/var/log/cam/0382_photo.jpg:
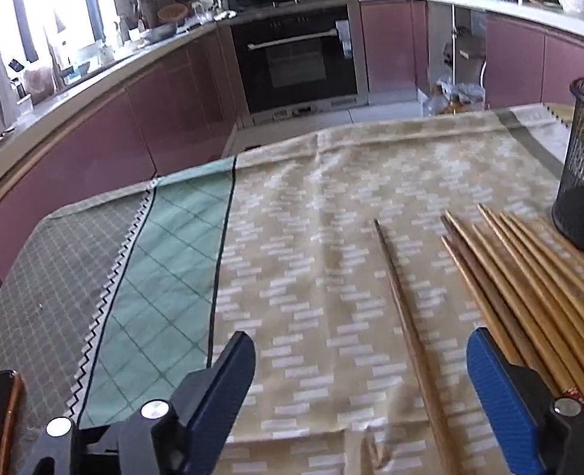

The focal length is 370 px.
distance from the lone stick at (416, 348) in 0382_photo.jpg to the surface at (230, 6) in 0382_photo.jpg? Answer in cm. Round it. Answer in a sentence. The segment joining the lone stick at (416, 348) in 0382_photo.jpg and the surface at (230, 6) in 0382_photo.jpg has a length of 265 centimeters.
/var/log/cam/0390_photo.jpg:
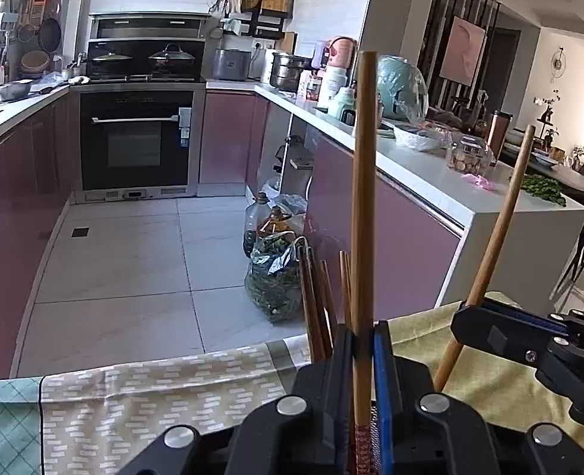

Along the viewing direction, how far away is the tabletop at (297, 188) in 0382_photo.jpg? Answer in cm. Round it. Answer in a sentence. The image puts the tabletop at (297, 188) in 0382_photo.jpg at a depth of 30 centimeters.
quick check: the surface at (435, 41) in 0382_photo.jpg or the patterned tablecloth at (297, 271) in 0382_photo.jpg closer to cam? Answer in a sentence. For the surface at (435, 41) in 0382_photo.jpg versus the patterned tablecloth at (297, 271) in 0382_photo.jpg, closer to the camera is the patterned tablecloth at (297, 271) in 0382_photo.jpg.
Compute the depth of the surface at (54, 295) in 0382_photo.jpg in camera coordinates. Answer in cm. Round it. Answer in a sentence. The scene depth at the surface at (54, 295) in 0382_photo.jpg is 26 centimeters.
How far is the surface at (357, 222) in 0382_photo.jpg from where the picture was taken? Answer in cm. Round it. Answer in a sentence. The z-distance from the camera to the surface at (357, 222) in 0382_photo.jpg is 25 centimeters.
